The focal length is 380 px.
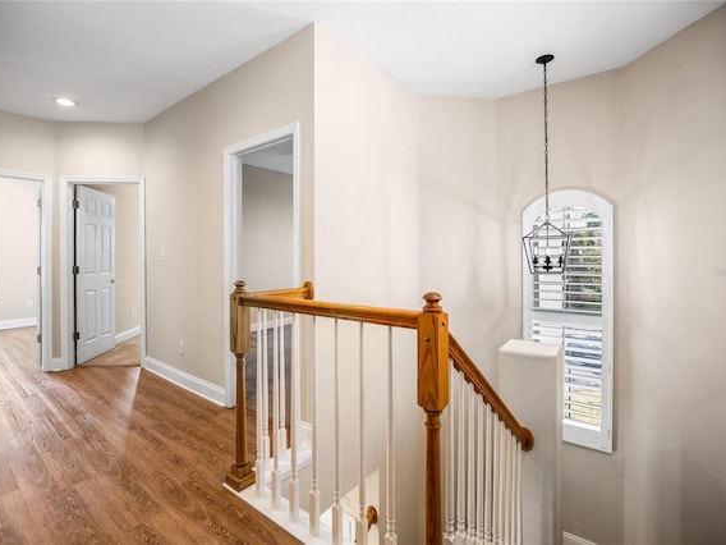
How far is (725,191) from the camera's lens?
246cm

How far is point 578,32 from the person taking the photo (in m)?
2.61

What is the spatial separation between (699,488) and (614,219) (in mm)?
1932

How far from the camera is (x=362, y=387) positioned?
1456 millimetres

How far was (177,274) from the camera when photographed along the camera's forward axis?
351cm

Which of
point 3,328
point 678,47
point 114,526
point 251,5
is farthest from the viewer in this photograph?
point 3,328

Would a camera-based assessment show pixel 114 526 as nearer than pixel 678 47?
Yes

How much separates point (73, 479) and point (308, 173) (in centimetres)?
216

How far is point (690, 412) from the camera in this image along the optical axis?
2.65 m

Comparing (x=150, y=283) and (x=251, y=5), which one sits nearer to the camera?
(x=251, y=5)

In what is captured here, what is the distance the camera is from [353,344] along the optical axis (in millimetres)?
2692

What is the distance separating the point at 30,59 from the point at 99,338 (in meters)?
2.91

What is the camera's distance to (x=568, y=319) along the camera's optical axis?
3.32 metres

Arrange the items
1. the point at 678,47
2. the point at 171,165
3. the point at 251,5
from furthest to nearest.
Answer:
the point at 171,165, the point at 678,47, the point at 251,5

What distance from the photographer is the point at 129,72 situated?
2.92m

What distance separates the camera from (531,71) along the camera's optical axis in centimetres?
312

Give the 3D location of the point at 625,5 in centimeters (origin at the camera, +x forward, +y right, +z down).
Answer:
(235, 158, -161)

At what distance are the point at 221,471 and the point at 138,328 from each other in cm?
435

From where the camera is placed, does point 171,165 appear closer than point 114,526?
No

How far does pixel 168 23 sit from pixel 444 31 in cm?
178

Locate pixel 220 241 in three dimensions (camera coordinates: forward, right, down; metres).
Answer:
(3.06, -1.16, -0.25)

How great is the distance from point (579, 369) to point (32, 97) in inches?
208

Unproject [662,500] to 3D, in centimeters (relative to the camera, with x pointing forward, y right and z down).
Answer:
(280, 213, 163)
